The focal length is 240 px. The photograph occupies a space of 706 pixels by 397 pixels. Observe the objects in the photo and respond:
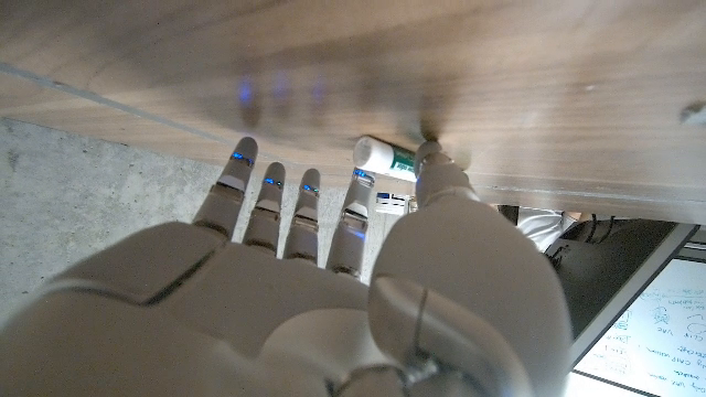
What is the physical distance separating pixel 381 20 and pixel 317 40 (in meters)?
0.019

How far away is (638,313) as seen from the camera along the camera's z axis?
1.437 m

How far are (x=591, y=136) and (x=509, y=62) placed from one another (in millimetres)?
72

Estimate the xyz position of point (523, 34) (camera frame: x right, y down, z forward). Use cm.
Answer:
(3.9, -3.5, 5.5)

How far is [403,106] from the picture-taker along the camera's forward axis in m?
0.099

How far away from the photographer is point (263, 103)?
0.380 ft

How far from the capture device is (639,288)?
0.478 meters

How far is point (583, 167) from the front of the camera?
152 millimetres

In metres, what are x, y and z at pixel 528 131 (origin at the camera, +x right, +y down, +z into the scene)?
(0.079, -0.029, 0.107)

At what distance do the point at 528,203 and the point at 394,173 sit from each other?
1.168 feet

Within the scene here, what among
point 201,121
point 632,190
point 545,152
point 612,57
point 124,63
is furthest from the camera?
point 632,190

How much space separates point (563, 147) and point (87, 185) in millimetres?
468

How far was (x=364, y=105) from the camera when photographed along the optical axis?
0.103m

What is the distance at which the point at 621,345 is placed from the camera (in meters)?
1.464

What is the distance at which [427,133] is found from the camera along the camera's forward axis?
127 mm

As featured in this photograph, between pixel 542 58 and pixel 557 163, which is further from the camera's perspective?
pixel 557 163

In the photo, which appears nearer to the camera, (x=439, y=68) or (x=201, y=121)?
(x=439, y=68)

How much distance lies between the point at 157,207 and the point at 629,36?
48.4cm

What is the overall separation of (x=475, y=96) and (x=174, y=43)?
0.325ft

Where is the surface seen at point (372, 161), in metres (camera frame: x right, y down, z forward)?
(0.014, -0.023, 0.143)

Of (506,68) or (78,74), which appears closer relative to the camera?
(506,68)

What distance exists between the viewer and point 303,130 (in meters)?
0.151

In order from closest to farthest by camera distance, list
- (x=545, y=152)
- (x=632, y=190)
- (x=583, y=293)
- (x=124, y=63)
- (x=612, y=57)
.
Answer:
(x=612, y=57), (x=124, y=63), (x=545, y=152), (x=632, y=190), (x=583, y=293)
